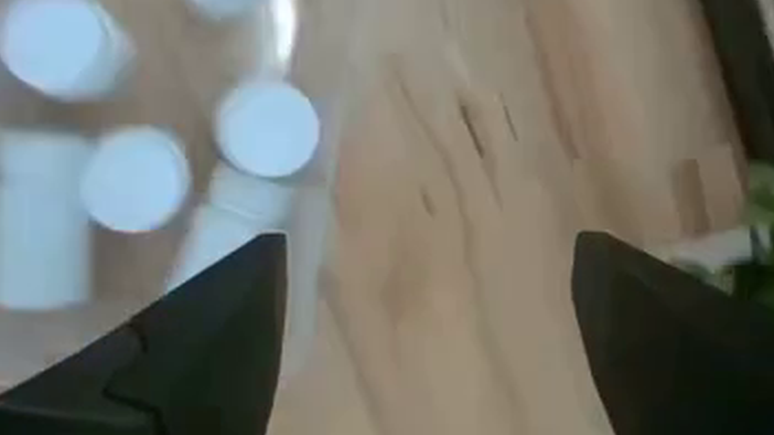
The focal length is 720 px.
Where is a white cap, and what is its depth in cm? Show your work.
Pixel: (137, 166)
Opposite edges: (84, 178), (190, 178)
Size in pixels = 190 - 84 = 106 px
Actual size: about 3.7 cm
Depth = focal length * actual size / size in pixels = 720 * 3.7 / 106 = 25.1 cm
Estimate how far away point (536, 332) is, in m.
0.378
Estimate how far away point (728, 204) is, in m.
0.398
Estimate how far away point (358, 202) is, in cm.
35.4
